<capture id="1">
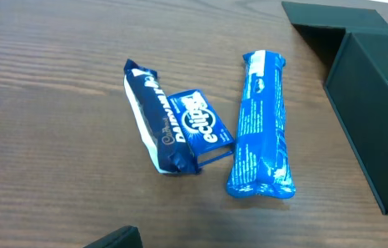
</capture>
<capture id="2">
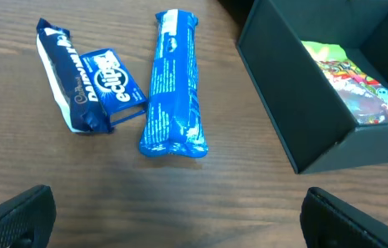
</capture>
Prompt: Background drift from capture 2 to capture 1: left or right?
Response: right

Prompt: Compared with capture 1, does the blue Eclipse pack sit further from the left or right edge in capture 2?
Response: right

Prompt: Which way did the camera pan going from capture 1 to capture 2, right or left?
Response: right

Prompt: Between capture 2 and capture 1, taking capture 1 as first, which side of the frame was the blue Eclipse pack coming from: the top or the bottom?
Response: the bottom

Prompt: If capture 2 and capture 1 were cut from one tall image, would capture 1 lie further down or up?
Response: up

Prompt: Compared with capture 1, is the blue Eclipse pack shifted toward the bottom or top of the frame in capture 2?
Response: top

